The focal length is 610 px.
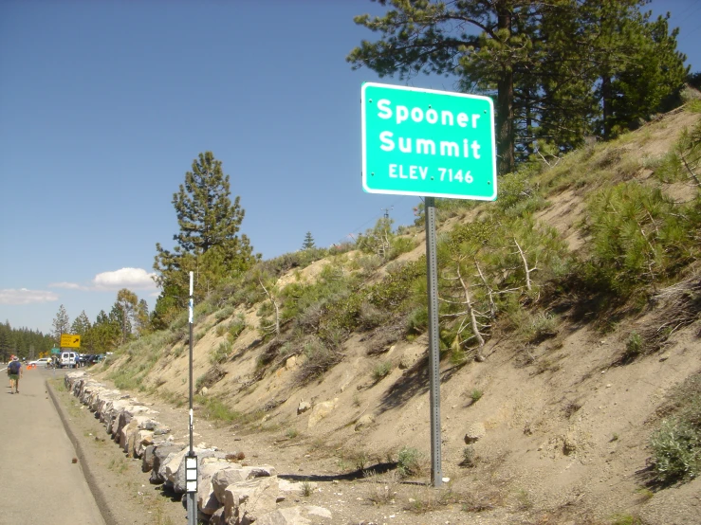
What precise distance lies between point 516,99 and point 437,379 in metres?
18.9

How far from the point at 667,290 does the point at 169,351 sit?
78.7 ft

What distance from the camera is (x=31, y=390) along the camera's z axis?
30.2 metres

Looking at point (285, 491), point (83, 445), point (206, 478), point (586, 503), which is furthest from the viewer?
point (83, 445)

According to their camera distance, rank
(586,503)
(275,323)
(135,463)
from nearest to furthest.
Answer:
(586,503) < (135,463) < (275,323)

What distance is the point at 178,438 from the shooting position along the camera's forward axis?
39.4ft

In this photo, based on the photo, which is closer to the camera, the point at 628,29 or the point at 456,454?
the point at 456,454

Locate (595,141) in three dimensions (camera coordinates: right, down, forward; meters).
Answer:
(6.55, -3.23, 16.19)

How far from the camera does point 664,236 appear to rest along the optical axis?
6.96 metres

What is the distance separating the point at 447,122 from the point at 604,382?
10.1 ft

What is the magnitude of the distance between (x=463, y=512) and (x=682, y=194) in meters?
6.15

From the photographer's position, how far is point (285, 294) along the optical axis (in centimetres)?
1836

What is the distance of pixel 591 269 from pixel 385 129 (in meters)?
3.75

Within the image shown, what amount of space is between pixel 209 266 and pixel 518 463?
3314cm

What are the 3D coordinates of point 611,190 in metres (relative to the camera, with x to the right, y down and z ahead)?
(3.50, -0.96, 8.12)

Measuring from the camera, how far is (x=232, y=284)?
2789cm

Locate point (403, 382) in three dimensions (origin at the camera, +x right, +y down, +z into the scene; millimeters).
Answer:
(841, 1900, 9586)

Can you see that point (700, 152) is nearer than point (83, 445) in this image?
Yes

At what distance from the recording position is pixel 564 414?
6180 millimetres

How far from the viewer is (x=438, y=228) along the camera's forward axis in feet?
57.6

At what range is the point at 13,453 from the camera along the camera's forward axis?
12695mm

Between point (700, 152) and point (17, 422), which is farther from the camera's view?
point (17, 422)

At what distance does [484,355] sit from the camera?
8.39 meters
